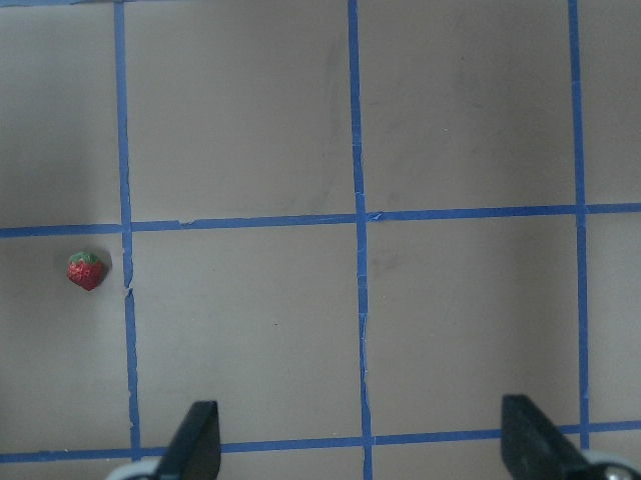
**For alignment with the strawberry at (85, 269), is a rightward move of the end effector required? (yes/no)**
No

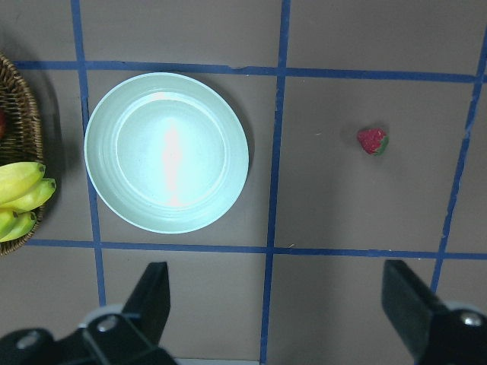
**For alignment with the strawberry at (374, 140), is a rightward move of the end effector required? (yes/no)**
Yes

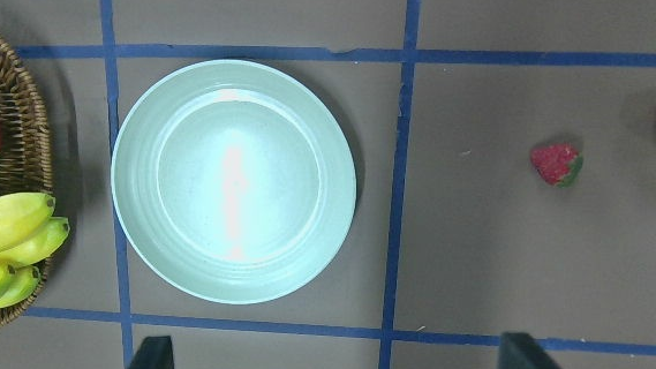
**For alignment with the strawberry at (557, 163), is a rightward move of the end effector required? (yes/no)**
Yes

